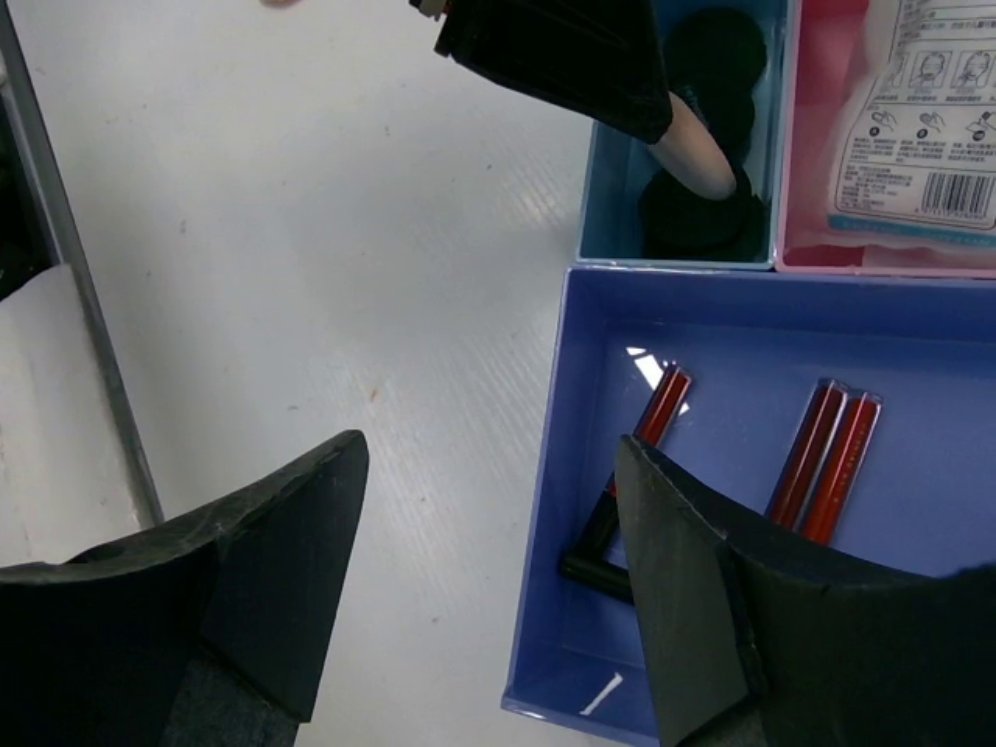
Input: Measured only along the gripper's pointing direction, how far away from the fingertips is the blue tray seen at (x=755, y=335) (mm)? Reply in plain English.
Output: The along-axis distance from the fingertips to the blue tray seen at (x=755, y=335) works out to 110 millimeters.
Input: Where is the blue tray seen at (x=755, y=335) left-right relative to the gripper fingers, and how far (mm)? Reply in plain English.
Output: The left-right offset of the blue tray seen at (x=755, y=335) with respect to the end effector is 116 millimeters right.
